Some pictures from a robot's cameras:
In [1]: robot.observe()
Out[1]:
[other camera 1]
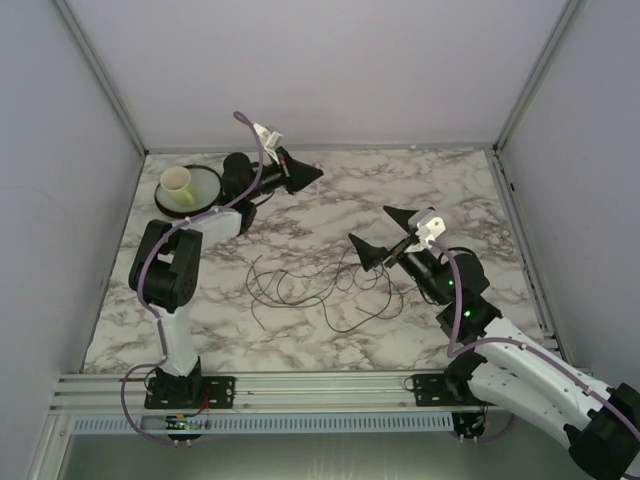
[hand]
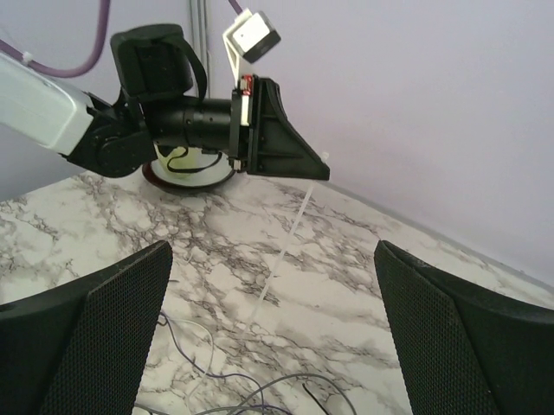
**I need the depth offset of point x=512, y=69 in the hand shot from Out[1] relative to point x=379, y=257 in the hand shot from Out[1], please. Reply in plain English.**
Taking point x=379, y=257 in the hand shot from Out[1] as the reference, point x=512, y=69 in the hand shot from Out[1] is farther away by 0.347 metres.

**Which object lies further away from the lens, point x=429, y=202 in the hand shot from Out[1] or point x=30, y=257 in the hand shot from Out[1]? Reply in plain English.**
When point x=429, y=202 in the hand shot from Out[1] and point x=30, y=257 in the hand shot from Out[1] are compared by camera distance, the farther is point x=429, y=202 in the hand shot from Out[1].

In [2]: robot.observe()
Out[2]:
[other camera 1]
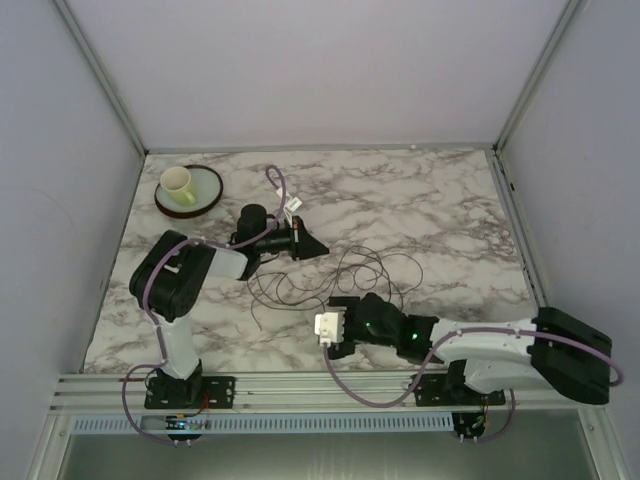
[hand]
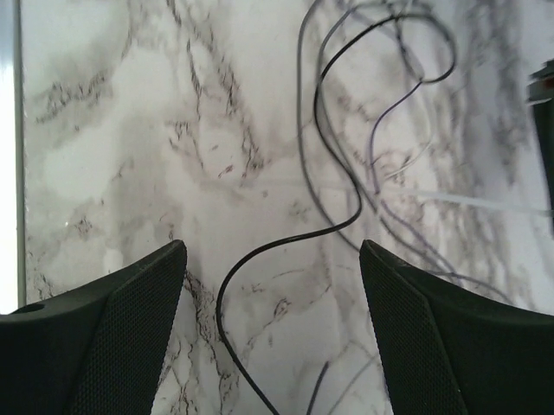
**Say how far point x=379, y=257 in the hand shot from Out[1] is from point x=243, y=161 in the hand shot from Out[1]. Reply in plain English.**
Point x=243, y=161 in the hand shot from Out[1] lies at a distance from point x=379, y=257 in the hand shot from Out[1] of about 0.230 metres.

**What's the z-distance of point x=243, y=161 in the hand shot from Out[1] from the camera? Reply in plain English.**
From the lens, point x=243, y=161 in the hand shot from Out[1] is about 0.351 metres away.

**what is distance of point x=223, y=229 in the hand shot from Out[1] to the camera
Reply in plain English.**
From the look of it, point x=223, y=229 in the hand shot from Out[1] is 0.617 metres from the camera.

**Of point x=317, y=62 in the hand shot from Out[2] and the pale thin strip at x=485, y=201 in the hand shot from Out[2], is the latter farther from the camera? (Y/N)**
Y

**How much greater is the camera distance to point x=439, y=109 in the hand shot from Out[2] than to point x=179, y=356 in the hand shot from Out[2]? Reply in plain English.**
The extra depth of point x=439, y=109 in the hand shot from Out[2] over point x=179, y=356 in the hand shot from Out[2] is 0.112 metres.

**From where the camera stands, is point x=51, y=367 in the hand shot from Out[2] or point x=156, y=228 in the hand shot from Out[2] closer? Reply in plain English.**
When point x=51, y=367 in the hand shot from Out[2] and point x=156, y=228 in the hand shot from Out[2] are compared by distance to the camera, the closer is point x=51, y=367 in the hand shot from Out[2].

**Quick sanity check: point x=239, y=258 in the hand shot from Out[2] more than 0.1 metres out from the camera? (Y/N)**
Y

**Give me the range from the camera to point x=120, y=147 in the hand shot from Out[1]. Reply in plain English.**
The camera sees point x=120, y=147 in the hand shot from Out[1] at a depth of 0.343 metres.

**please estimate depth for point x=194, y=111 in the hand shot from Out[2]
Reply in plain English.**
The distance from the camera to point x=194, y=111 in the hand shot from Out[2] is 0.196 metres.

